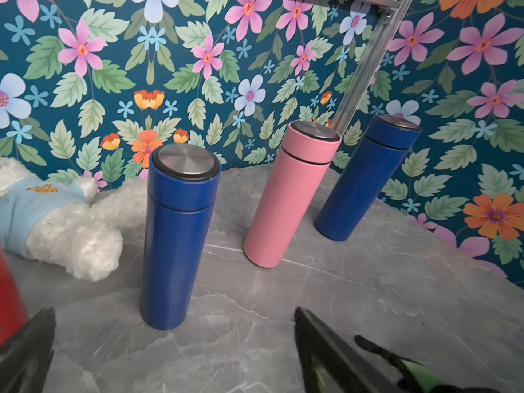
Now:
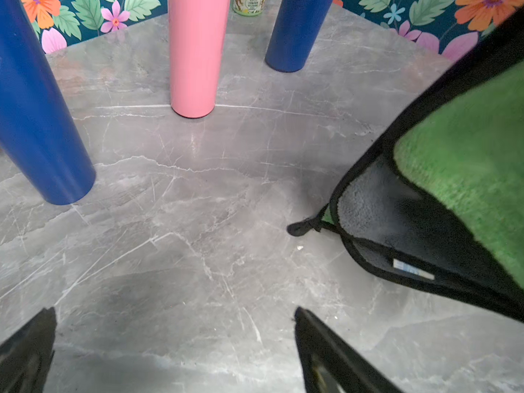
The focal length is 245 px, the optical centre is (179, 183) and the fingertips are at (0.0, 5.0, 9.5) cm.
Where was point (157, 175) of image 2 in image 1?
[239, 317]
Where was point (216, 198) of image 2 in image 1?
[294, 353]
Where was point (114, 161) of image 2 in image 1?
[201, 295]
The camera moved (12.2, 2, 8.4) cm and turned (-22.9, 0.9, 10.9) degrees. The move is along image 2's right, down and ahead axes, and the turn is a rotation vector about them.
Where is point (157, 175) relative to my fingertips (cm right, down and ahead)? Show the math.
Match in image 1: (239, 317)
Lens distortion: small
Without the rotation = (239, 317) rotated by (22.9, -0.9, -10.9) degrees = (241, 197)
Parallax in x = 241 - 157 = 84 px
Pixels from centre = 241 - 179 = 62 px
Depth = (focal length * move right - pixels from centre * move ahead) / parallax = (245 * 12.2 - 62 * 8.4) / 84 = (2989 - 520.8) / 84 = 2468.2 / 84 = 29.4 cm
Right of the camera = (x - centre x) * depth / focal length = (157 - 179) * 29.4 / 245 = -2.6 cm
Down from the camera = (y - centre y) * depth / focal length = (175 - 183) * 29.4 / 245 = -1.0 cm
From the fingertips = (right, down, depth) - fingertips = (-2.6, -1.0, 29.4) - (0.0, 5.0, 9.5) = (-2.6, -6.0, 19.9) cm
Between the fingers? no
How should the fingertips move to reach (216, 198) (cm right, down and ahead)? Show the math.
Match in image 1: (294, 353)
Lens distortion: small
Without the rotation = (294, 353) rotated by (22.9, -0.9, -10.9) degrees = (290, 215)
Parallax in x = 290 - 216 = 74 px
Pixels from centre = 290 - 179 = 111 px
Depth = (focal length * move right - pixels from centre * move ahead) / parallax = (245 * 12.2 - 111 * 8.4) / 74 = (2989 - 932.4) / 74 = 2056.6 / 74 = 27.8 cm
Right of the camera = (x - centre x) * depth / focal length = (216 - 179) * 27.8 / 245 = 4.2 cm
Down from the camera = (y - centre y) * depth / focal length = (198 - 183) * 27.8 / 245 = 1.7 cm
From the fingertips = (right, down, depth) - fingertips = (4.2, 1.7, 27.8) - (0.0, 5.0, 9.5) = (4.2, -3.3, 18.3) cm
Between the fingers? no
